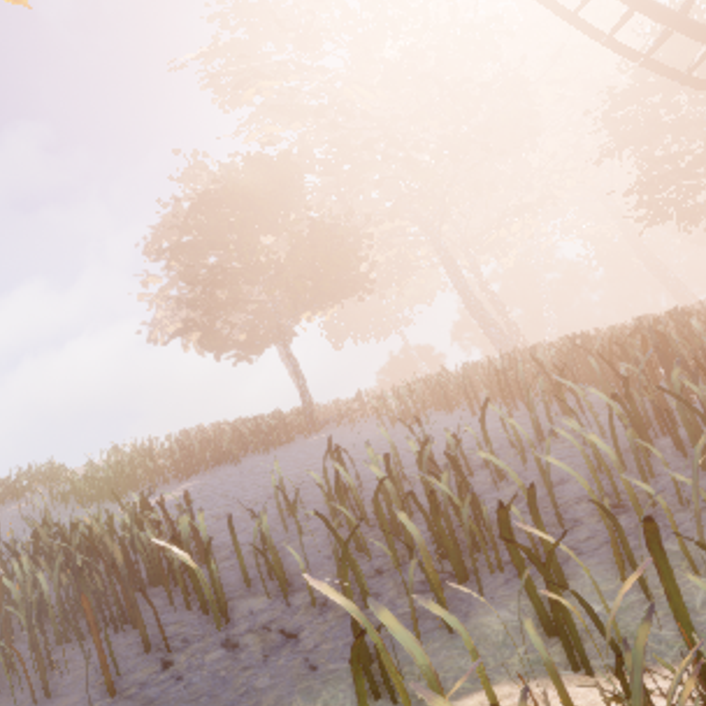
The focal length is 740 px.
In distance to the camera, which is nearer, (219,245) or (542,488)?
(542,488)

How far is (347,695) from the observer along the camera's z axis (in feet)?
19.0

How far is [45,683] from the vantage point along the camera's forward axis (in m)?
7.40

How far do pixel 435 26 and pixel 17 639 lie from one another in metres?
36.5

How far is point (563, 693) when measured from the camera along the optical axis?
4.50m

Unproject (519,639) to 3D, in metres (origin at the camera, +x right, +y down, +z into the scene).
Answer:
(1.05, 1.92, 5.93)

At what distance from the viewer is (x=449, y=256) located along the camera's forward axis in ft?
135

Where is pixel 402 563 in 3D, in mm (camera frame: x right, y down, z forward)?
(385, 2033, 8222)

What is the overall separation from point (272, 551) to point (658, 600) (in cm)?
386

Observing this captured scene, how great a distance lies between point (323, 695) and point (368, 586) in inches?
79.6

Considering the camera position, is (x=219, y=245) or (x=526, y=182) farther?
(x=526, y=182)

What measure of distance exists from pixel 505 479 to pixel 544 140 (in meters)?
45.9

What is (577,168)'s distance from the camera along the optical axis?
165 feet

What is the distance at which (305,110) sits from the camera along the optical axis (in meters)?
39.5

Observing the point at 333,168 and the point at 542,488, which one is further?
the point at 333,168

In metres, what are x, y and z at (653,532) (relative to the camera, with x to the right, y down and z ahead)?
(1.51, 0.89, 4.56)

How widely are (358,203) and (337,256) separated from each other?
19366 millimetres

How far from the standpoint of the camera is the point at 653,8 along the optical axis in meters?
16.4

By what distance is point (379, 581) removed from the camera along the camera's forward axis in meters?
7.88

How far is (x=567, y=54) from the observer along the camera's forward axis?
50.3 meters

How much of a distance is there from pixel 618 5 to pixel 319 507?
52.4m

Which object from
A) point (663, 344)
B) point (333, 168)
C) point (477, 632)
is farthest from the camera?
point (333, 168)

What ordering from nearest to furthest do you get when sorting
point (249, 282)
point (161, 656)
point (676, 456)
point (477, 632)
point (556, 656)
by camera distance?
point (556, 656) → point (477, 632) → point (161, 656) → point (676, 456) → point (249, 282)
